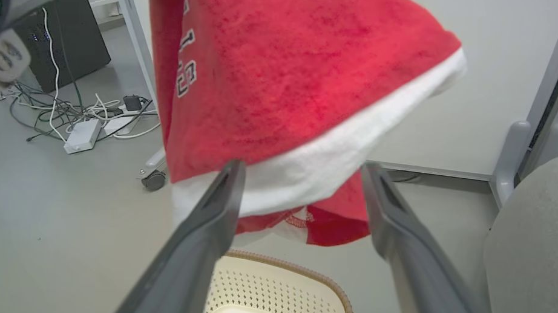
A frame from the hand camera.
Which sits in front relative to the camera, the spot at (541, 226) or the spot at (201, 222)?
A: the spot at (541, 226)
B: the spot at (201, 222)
B
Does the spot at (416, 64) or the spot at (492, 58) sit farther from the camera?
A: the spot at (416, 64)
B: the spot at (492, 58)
B
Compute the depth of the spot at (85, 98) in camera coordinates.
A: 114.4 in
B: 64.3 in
B
